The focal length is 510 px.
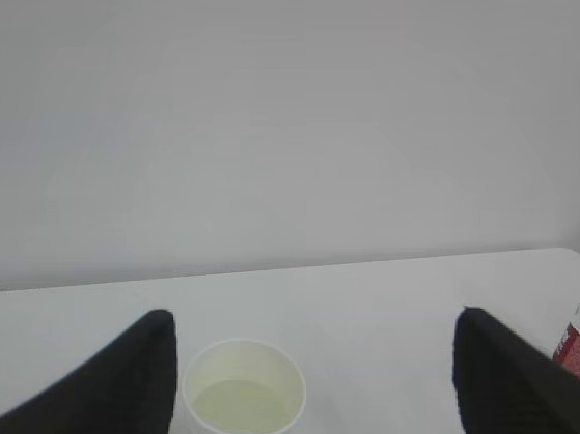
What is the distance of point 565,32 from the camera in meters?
0.632

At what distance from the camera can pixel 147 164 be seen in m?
0.573

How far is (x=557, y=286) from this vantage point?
73.7 cm

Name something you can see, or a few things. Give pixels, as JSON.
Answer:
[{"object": "cup", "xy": [245, 405]}]

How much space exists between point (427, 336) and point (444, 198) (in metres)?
0.215

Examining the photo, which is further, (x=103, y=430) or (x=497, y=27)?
(x=497, y=27)

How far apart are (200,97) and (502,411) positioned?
1.652 ft

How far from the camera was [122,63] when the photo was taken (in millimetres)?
510

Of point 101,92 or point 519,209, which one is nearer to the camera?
point 101,92

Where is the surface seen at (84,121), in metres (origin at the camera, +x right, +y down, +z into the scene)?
(-0.209, -0.097, 0.530)

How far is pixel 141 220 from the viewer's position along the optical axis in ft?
1.994

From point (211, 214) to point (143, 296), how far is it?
0.405 ft

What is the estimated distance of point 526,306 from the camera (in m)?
0.684

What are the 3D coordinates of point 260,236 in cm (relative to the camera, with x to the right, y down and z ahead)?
(-3.8, 2.6, 66.9)

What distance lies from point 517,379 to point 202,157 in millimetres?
527

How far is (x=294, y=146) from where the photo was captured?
0.610 m

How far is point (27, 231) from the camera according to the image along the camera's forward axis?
57.7cm
